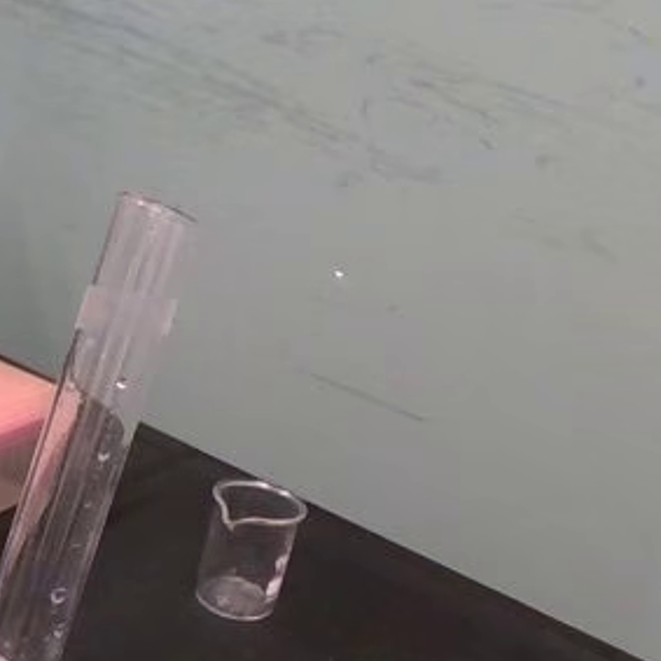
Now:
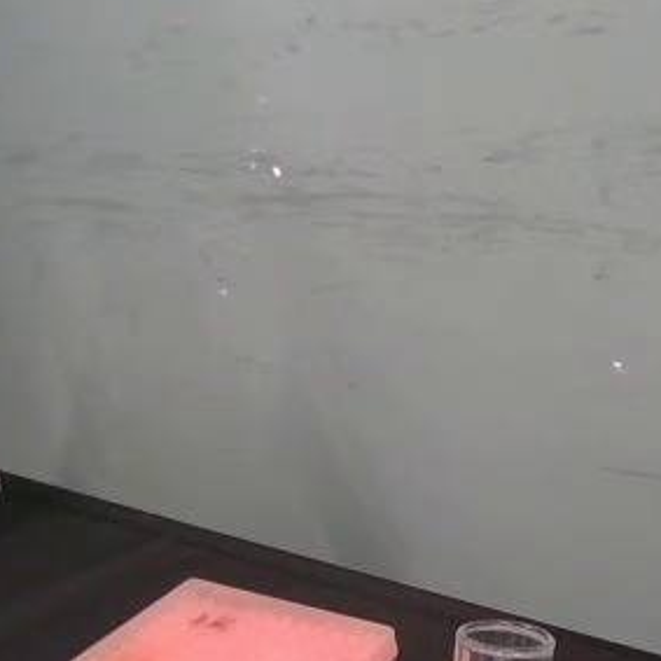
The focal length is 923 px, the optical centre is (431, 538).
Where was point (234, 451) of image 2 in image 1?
out of view
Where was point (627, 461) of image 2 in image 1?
[326, 368]
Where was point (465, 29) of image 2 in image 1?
out of view
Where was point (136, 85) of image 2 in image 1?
out of view
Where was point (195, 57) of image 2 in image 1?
out of view
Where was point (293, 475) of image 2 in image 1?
out of view
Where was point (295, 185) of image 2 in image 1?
out of view
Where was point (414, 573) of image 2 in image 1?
hidden
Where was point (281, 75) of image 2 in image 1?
out of view
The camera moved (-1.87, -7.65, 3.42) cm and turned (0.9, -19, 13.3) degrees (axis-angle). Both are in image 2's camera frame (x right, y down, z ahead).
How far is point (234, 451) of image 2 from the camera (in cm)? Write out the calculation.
Match in image 1: out of view, so can't triangulate
Depth ≈ 99.4 cm
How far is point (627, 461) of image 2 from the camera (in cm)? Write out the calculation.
Match in image 1: (326, 368)
Lens distortion: small
With the camera's turn undone = (326, 368) rotated by (-0.9, 19, -13.3) degrees = (597, 374)
Disparity in y = 374 − 461 = -87 px
Pixels from centre = 374 − 538 = -164 px
Depth = (focal length × move down − pixels from centre × move ahead) / disparity = (923 × (-7.65) − (-164) × 3.42) / (-87) = (-7060.95 − (-560.88)) / (-87) = -6500.07 / (-87) = 74.7 cm
